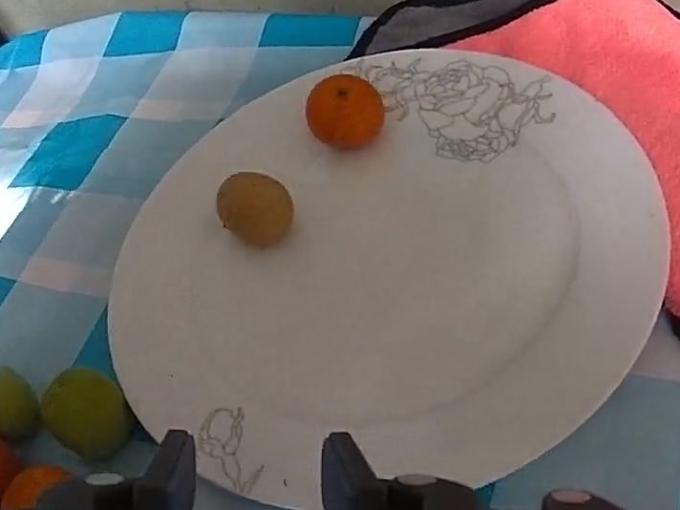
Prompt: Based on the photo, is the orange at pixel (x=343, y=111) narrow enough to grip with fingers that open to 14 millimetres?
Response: No

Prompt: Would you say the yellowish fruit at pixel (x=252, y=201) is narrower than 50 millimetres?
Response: Yes

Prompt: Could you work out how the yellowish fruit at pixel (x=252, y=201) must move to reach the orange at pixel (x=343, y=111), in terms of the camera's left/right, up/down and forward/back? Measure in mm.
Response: Right 36 millimetres, up 38 millimetres, forward 13 millimetres

